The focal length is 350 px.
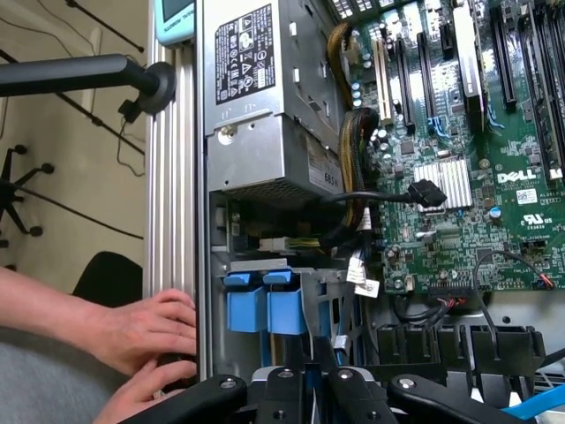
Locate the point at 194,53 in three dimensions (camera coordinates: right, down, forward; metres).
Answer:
(-0.069, -0.128, 0.271)

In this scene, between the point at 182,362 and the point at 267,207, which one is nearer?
the point at 267,207

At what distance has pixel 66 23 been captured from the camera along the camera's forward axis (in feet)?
7.26

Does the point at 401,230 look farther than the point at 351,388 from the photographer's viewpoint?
Yes

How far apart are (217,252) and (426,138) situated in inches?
8.70

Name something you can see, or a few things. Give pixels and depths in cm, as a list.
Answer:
- grey power-supply box (252,87): 24.4 cm

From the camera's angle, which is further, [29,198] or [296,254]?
[29,198]

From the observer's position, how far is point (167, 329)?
401mm

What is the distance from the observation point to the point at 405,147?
1.095ft

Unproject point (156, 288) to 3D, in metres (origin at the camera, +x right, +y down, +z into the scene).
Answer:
(-0.180, 0.104, 0.499)

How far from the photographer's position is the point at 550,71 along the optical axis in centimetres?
28.1

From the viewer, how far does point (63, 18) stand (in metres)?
2.23

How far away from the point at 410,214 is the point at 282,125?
163 mm

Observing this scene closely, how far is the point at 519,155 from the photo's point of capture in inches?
11.41

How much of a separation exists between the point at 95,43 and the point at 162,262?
222.9cm

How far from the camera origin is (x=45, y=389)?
17.86 inches

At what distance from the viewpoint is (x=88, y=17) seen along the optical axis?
2.21 metres

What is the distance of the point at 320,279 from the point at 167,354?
25.9cm
